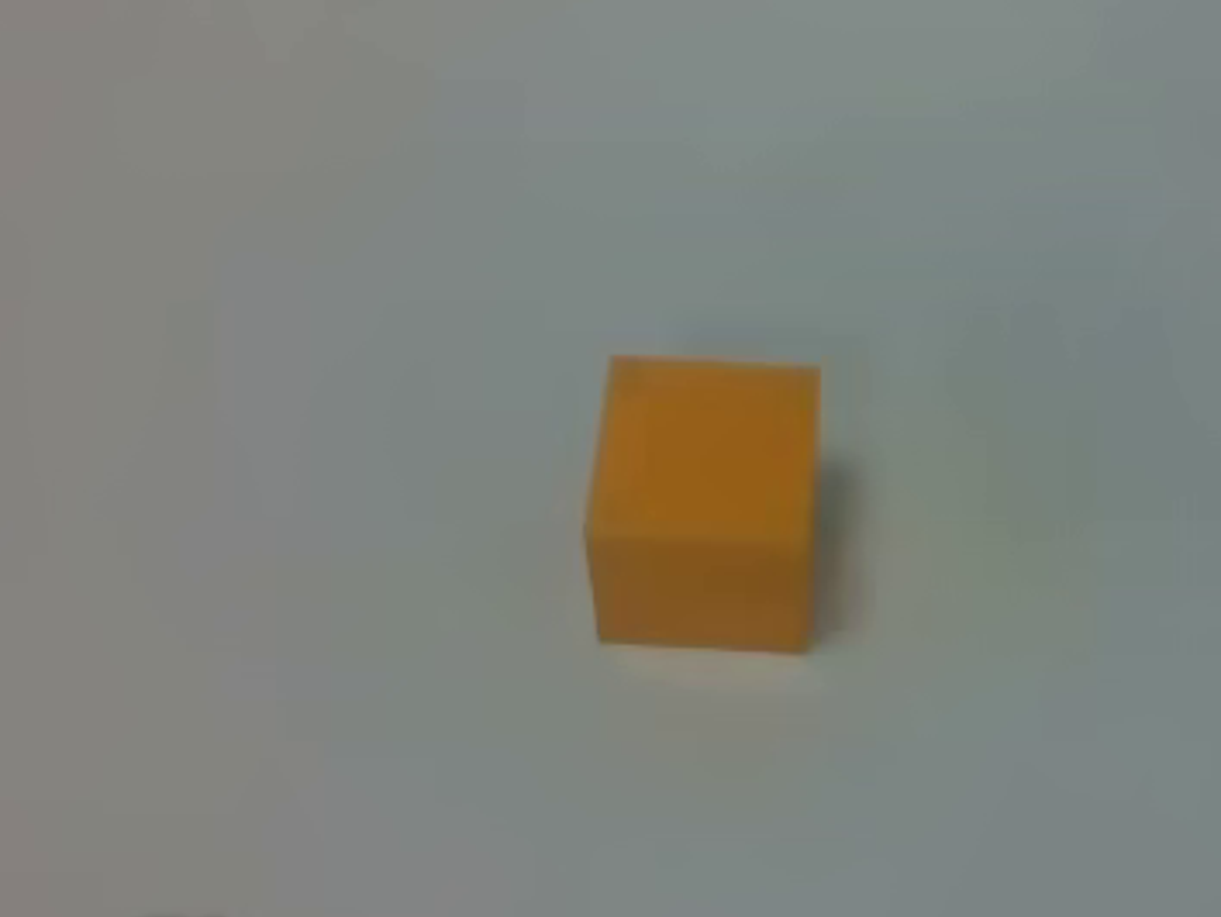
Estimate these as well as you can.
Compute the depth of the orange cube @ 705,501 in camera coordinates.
0.378 m
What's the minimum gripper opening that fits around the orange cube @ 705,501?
0.041 m
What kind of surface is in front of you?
It is a plain, smooth-looking greyish surface.
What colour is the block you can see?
The block is orange.
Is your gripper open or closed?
Can't tell; it's not in view.
